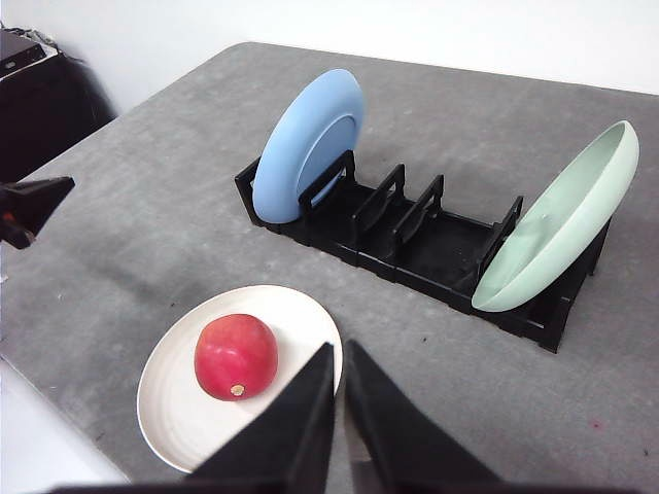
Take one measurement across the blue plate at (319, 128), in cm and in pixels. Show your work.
True size ~ 18.3 cm
Opposite edges: (255, 209), (357, 83)
Apparent size = sqrt((357 - 255)**2 + (209 - 83)**2) = 162 px
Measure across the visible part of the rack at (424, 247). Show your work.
True size ~ 12.5 cm
Opposite edges: (390, 281), (434, 178)
Apparent size = sqrt((434 - 390)**2 + (281 - 178)**2) = 112 px
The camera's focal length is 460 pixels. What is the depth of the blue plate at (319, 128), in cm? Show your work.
Depth = focal length * true size / apparent size = 460 * 18.3 / 162 = 52.0 cm
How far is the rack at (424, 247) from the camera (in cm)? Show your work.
Depth = focal length * true size / apparent size = 460 * 12.5 / 112 = 51.3 cm
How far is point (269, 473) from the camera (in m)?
0.068
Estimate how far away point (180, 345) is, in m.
0.495
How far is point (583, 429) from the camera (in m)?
0.384
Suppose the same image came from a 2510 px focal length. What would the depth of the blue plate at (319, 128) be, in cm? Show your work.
Depth = focal length * true size / apparent size = 2510 * 18.3 / 162 = 283.5 cm
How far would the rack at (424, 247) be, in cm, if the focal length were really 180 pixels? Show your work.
Depth = focal length * true size / apparent size = 180 * 12.5 / 112 = 20.1 cm
